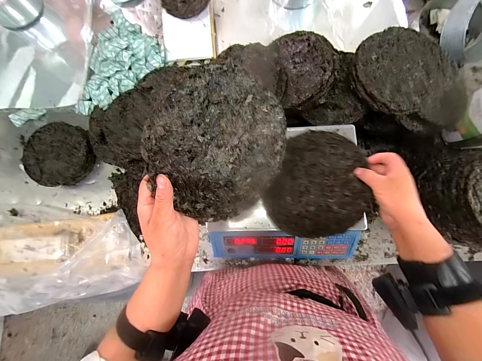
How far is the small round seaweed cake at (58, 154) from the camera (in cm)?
69.2
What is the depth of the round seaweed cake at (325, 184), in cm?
40.1
